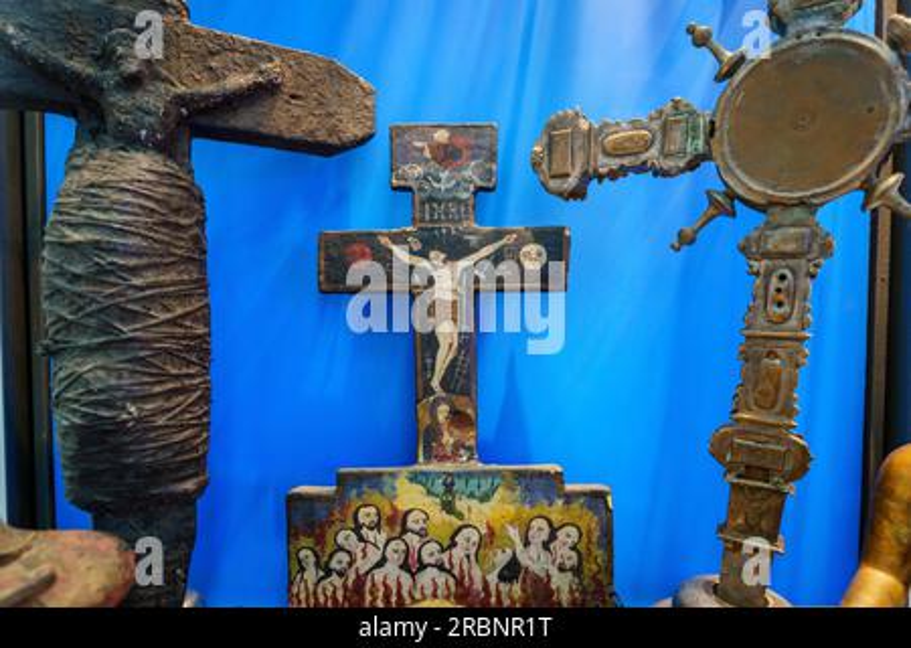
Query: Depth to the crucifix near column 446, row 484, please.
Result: 489 mm
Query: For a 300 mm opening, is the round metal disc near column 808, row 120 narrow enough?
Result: Yes
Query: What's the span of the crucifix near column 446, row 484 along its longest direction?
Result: 378 mm
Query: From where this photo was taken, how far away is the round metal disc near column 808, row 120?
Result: 403 mm
